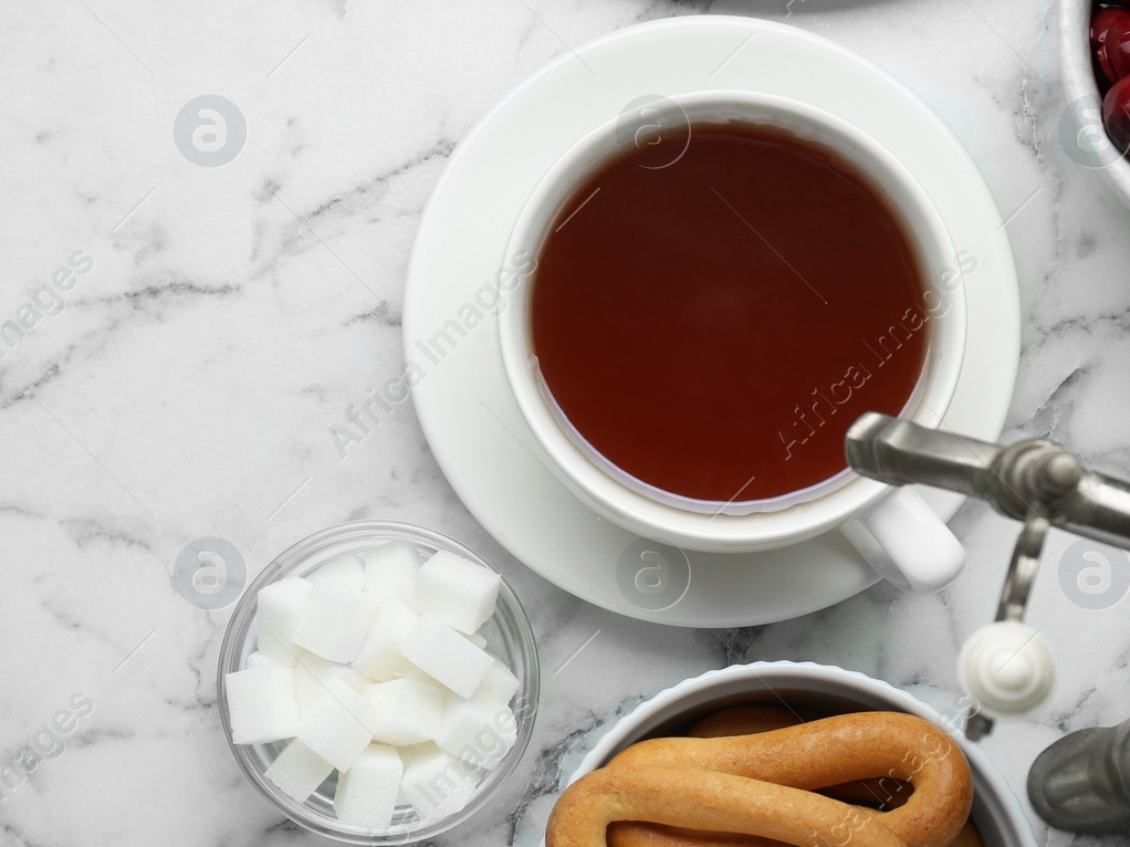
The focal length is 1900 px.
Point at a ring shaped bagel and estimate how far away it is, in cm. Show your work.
Position in the image: (801, 772)
Endpoints: (609, 843), (963, 762)
Apparent size = √((963 - 609)² + (843 - 762)²) = 363 px
True size ≈ 8.4 cm
Distance from the camera = focal length × true size / apparent size = 1900 × 8.4 / 363 = 44.0 cm
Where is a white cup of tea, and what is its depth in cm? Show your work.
Position in the image: (826, 498)
Endpoints: (609, 123), (910, 589)
Apparent size = √((910 - 609)² + (589 - 123)²) = 555 px
True size ≈ 12.5 cm
Distance from the camera = focal length × true size / apparent size = 1900 × 12.5 / 555 = 42.8 cm
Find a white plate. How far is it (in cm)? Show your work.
Position in the image: (477, 255)
Endpoints: (493, 532), (859, 59)
Apparent size = √((859 - 493)² + (532 - 59)²) = 598 px
True size ≈ 14.7 cm
Distance from the camera = focal length × true size / apparent size = 1900 × 14.7 / 598 = 46.7 cm
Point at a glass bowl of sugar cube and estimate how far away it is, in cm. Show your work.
Position in the image: (378, 683)
Endpoints: (370, 843), (385, 521)
Apparent size = √((385 - 370)² + (843 - 521)²) = 322 px
True size ≈ 8.1 cm
Distance from the camera = focal length × true size / apparent size = 1900 × 8.1 / 322 = 47.8 cm
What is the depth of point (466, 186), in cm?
46.8
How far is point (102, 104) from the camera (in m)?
0.51
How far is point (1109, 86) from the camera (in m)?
0.47
